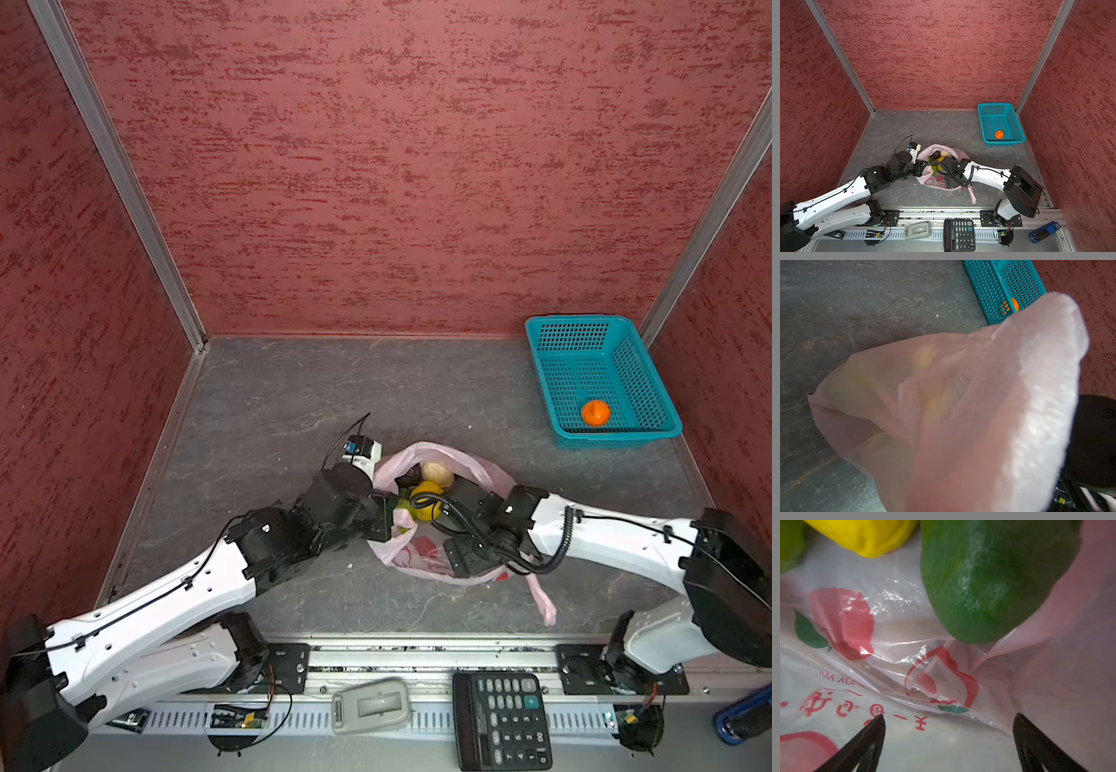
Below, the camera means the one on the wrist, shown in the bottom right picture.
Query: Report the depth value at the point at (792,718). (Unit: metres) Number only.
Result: 0.134
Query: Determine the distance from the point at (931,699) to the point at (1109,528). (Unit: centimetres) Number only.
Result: 17.0
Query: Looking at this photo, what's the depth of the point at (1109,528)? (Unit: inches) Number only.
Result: 3.5
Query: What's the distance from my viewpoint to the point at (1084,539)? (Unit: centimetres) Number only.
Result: 9.1
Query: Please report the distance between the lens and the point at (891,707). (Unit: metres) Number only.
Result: 0.129
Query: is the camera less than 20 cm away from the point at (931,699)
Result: yes
